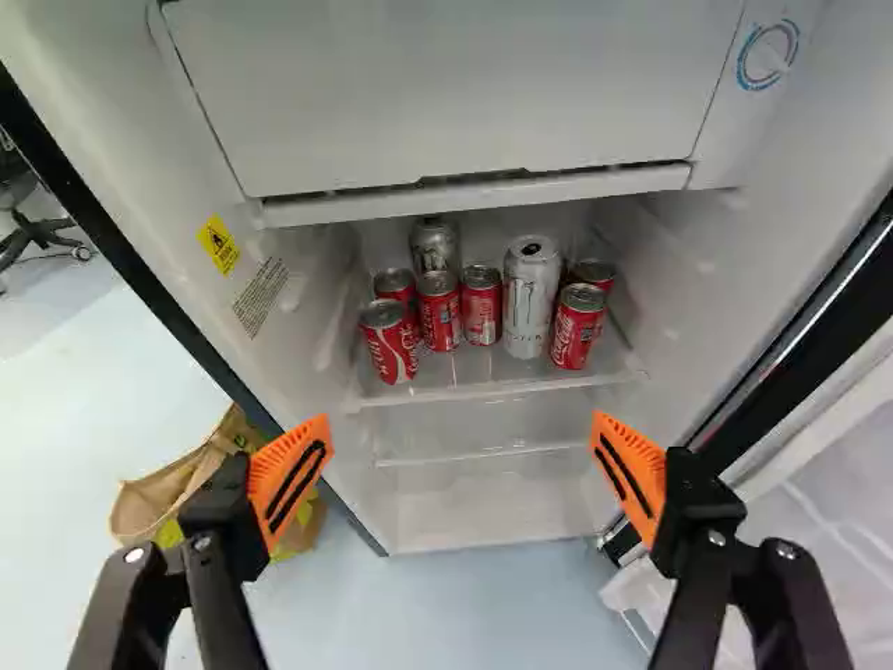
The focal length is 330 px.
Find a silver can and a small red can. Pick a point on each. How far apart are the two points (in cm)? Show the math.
Silver can: at (532, 275), depth ~ 36.0 cm
Small red can: at (581, 306), depth ~ 37.5 cm
Offset in the image plane ~ 6.6 cm
Depth offset = 37.5 - 36.0 = 1.5 cm
Distance = sqrt(offset in the image plane**2 + depth offset**2) = sqrt(6.6**2 + 1.5**2) = 6.8 cm
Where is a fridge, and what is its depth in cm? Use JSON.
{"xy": [702, 143], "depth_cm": 23.9}
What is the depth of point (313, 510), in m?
0.70
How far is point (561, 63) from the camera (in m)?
0.20
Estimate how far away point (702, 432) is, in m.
0.36
